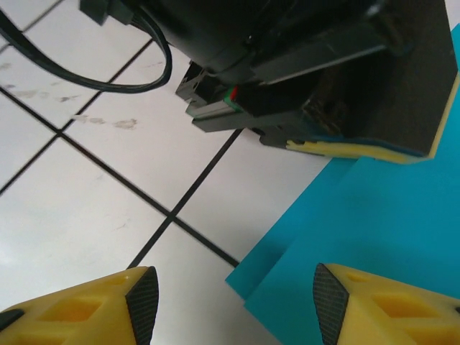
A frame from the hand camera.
In this wrist-cam shot, is the teal-blue paper at column 270, row 248 right of the fingers? (yes/no)
Yes
How far must you still advance to be level with the teal-blue paper at column 270, row 248 in cm?
4.9 cm
